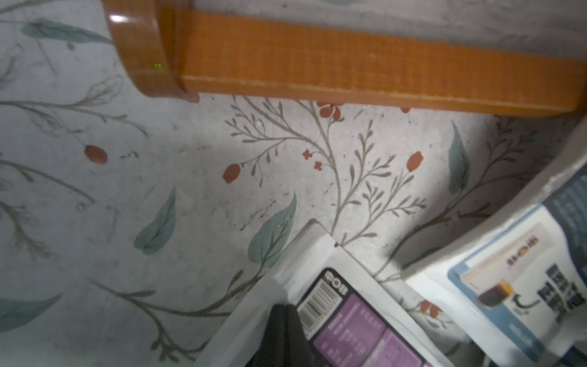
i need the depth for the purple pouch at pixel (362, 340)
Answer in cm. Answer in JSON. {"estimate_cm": 10.1}
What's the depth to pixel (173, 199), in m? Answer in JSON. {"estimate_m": 0.089}
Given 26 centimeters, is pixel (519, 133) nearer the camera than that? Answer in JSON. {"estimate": true}
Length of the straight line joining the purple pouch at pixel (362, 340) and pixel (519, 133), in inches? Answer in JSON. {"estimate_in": 4.8}
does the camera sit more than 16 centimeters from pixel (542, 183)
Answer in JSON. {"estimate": false}
